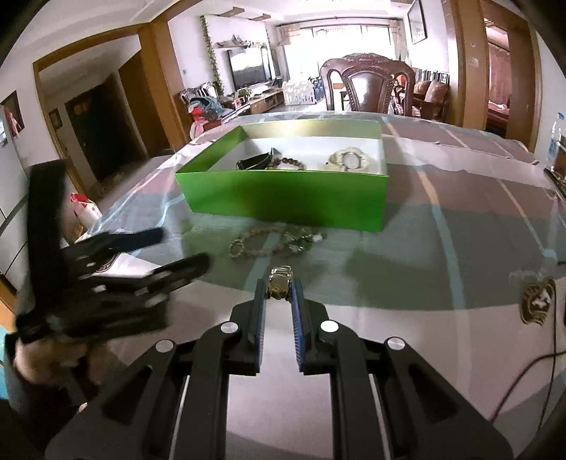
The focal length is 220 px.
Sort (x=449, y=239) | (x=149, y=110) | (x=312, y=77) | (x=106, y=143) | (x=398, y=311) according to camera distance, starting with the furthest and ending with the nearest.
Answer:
1. (x=312, y=77)
2. (x=106, y=143)
3. (x=149, y=110)
4. (x=449, y=239)
5. (x=398, y=311)

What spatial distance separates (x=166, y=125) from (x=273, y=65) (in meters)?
3.580

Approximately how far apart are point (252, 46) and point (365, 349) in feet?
18.404

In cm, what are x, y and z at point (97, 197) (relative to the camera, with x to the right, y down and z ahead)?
(-328.1, -58.8, 285.2)

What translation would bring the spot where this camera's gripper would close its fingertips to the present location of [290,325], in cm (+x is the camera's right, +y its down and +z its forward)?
(0.8, 4.5, 4.6)

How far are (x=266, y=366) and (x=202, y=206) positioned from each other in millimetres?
239

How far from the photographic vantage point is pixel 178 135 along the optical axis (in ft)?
9.535

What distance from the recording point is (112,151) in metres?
3.387

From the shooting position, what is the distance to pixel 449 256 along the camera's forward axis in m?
0.186

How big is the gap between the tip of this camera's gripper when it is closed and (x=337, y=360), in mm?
74

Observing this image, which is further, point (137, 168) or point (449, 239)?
point (137, 168)

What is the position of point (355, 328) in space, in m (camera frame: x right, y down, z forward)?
(0.063, 0.082, 0.161)

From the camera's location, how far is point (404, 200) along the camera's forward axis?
0.265 meters

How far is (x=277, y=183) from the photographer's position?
0.232m

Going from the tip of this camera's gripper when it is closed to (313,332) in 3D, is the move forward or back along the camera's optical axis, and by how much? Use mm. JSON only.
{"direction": "back", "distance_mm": 55}

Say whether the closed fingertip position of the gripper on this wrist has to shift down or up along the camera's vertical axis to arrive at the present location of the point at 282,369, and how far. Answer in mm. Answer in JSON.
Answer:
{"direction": "down", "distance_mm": 73}

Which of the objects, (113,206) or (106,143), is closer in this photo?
(113,206)

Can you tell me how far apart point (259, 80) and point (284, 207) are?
17.502 ft

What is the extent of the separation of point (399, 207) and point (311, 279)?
15.8 cm

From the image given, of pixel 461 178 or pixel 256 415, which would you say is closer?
pixel 256 415

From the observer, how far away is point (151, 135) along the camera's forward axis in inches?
126.67

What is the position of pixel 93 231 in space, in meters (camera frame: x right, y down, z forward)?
(-0.434, 0.004, 0.367)

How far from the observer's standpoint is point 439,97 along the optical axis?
1.592 metres

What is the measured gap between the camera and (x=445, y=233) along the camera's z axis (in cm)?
21.0

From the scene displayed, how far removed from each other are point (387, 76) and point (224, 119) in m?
2.642

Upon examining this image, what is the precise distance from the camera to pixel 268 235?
262mm

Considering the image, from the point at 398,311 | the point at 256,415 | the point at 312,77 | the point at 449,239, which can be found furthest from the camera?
the point at 312,77
